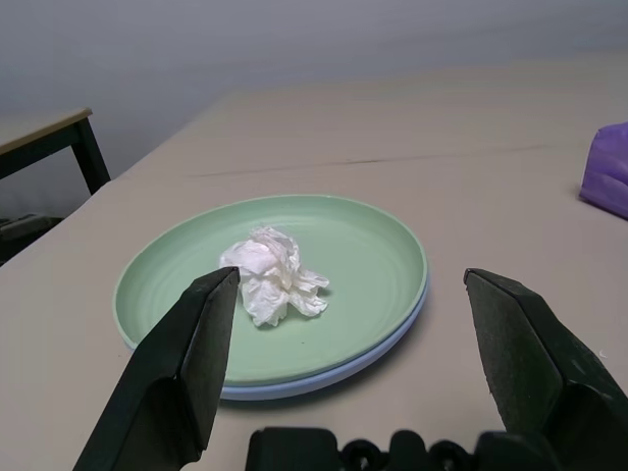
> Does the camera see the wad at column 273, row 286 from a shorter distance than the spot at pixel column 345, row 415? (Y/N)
N
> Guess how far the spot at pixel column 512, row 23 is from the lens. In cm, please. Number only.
128.9
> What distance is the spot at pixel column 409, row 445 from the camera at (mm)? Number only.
57
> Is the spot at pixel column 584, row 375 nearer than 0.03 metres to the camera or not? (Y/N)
N
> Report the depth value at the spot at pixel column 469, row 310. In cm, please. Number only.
23.7
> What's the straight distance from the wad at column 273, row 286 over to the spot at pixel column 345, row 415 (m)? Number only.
0.077
